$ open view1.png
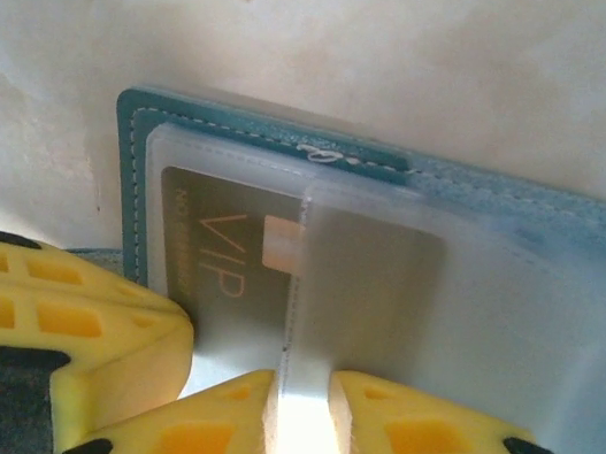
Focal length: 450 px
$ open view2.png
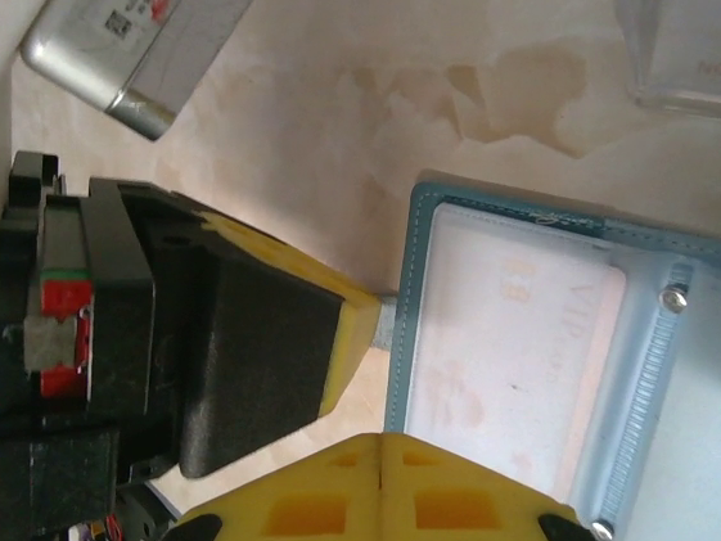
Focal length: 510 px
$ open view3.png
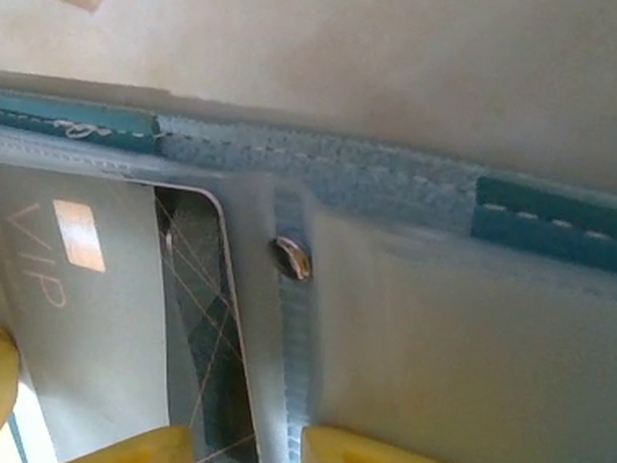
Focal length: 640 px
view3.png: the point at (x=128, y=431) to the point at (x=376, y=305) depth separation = 3.9 centimeters
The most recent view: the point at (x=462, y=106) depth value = 6.5 centimeters
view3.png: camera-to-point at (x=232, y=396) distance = 9.7 centimeters
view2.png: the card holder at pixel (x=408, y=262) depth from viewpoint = 16.6 centimeters
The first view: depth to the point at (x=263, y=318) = 9.2 centimeters
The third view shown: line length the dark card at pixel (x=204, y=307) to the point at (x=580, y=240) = 5.1 centimeters
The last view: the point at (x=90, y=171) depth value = 9.1 centimeters
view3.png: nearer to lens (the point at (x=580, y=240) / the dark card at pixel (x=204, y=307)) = the point at (x=580, y=240)
